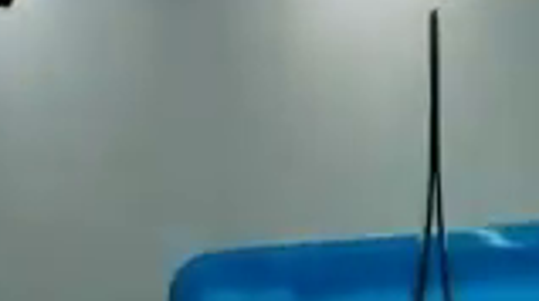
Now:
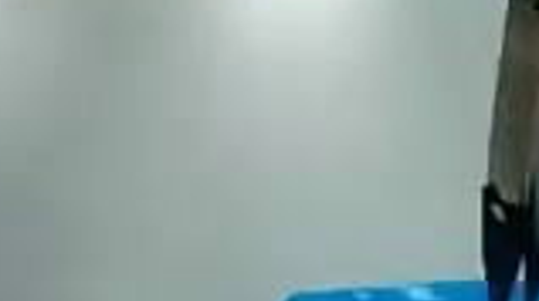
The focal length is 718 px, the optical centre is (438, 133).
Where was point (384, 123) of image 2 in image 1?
[422, 81]
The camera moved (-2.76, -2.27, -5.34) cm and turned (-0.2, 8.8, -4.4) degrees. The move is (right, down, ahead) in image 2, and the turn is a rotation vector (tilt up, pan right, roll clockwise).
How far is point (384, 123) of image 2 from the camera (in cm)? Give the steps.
Same point in image 1: (422, 81)
Lens distortion: small
With the camera's turn undone = (422, 81) rotated by (0.2, -8.8, 4.4) degrees = (315, 72)
Shift in x = 315 − 384 = -69 px
Pixels from centre = 315 − 438 = -123 px
Depth = (focal length × move right − pixels from centre × move ahead) / shift = (718 × (-2.76) − (-123) × (-5.34)) / (-69) = (-1981.68 − 656.82) / (-69) = -2638.5 / (-69) = 38.2 cm
